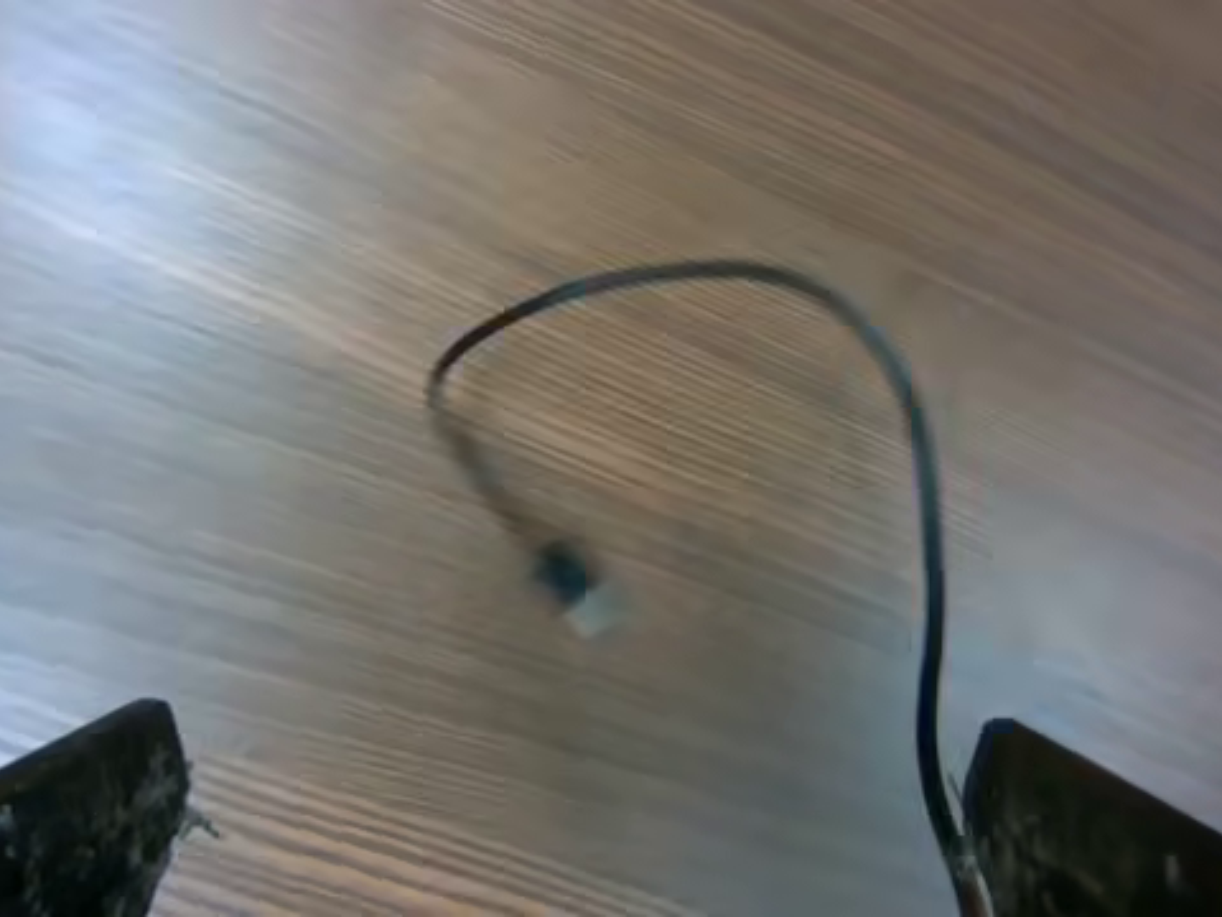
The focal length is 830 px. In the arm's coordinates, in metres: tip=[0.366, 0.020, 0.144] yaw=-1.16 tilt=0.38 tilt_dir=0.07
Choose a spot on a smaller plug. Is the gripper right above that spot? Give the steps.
Smaller plug: at (566, 569)
Where the gripper would land: (516, 523)
Offset right in the picture ≈ 0.016 m
Offset up in the picture ≈ -0.014 m
Picture right, in the arm's axes = (cos(yaw), sin(yaw)) = (cos(-1.16), sin(-1.16)) = (0.399, -0.917)
Picture up, in the arm's axes = (-sin(yaw), cos(yaw)) = (0.917, 0.399)
Move = offset right * picture right + offset up * picture up = 0.016 * (0.399, -0.917) + (-0.014) * (0.917, 0.399) = (-0.006, -0.020) m
Goal = tip + move = (0.366, 0.020) + (-0.006, -0.020) = (0.360, 0.000) m
Distance to move = sqrt((-0.006)^2 + (-0.020)^2) = 0.021 m
Lined up (within 0.02 m)? 0.021 >= 0.02, so no
